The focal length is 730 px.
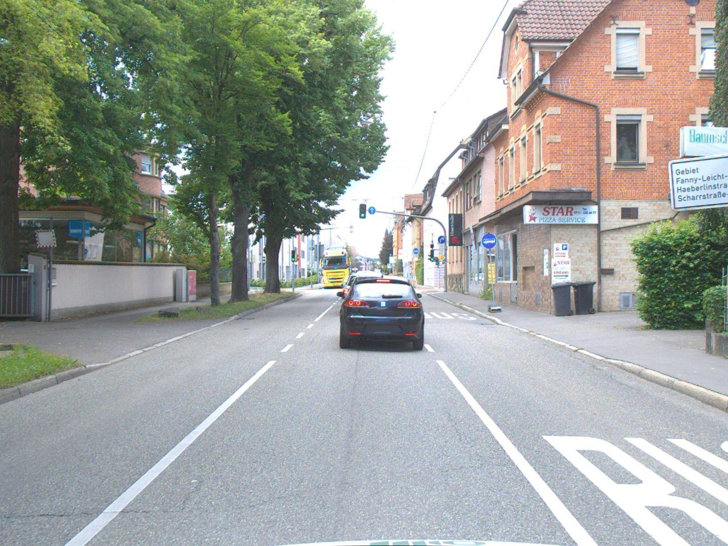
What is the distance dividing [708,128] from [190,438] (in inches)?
410

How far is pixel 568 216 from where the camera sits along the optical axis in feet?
81.7

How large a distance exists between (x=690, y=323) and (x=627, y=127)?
12214mm

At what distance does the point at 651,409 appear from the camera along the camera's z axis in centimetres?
870

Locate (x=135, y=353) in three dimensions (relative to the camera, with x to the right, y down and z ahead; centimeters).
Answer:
(-453, 153, 1479)

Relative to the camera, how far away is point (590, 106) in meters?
25.2

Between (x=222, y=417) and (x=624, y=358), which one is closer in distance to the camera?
(x=222, y=417)

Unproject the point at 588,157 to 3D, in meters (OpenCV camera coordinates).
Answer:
(7.78, -3.80, 25.14)

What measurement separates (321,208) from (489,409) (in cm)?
3737

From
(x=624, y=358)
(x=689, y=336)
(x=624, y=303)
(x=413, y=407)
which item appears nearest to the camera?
(x=413, y=407)

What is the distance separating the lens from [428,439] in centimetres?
670

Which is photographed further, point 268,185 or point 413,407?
point 268,185

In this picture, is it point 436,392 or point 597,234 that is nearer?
point 436,392

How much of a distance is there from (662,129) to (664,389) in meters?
17.3

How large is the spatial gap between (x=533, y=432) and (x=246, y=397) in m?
3.66

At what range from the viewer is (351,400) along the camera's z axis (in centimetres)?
869

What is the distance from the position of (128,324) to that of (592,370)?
14.7 metres

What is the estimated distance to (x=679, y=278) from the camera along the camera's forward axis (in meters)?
17.9

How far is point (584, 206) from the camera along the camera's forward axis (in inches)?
986

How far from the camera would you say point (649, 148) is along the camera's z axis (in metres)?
24.8

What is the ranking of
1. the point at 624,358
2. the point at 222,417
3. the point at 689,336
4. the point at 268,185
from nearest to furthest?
the point at 222,417 < the point at 624,358 < the point at 689,336 < the point at 268,185

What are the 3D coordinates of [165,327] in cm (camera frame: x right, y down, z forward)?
(-558, 147, 2094)

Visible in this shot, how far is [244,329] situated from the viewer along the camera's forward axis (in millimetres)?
20737
